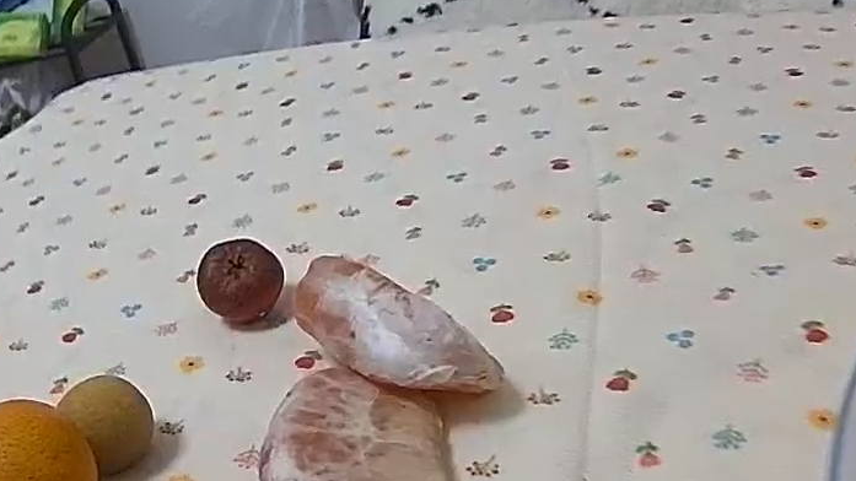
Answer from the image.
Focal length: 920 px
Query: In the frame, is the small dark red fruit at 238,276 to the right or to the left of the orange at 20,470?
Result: right
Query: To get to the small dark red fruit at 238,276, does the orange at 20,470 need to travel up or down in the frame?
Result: up
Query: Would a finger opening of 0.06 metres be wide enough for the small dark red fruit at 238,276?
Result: yes
